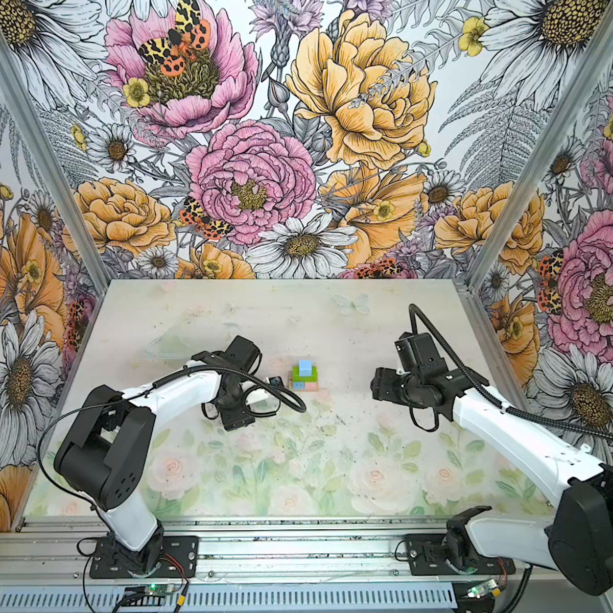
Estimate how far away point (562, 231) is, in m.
0.91
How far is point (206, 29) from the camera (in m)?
0.76
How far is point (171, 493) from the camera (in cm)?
83.0
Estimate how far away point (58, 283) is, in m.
1.02
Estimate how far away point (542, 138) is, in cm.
92.2
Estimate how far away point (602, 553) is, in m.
0.41
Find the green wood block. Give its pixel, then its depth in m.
(296, 376), 0.949 m
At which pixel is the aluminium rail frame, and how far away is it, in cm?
(266, 550), 77.9 cm
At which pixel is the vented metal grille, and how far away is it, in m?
(9, 599), 0.710 m
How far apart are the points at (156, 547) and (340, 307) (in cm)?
77.5
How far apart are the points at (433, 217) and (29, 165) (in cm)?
103.6
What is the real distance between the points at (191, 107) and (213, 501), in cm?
86.3
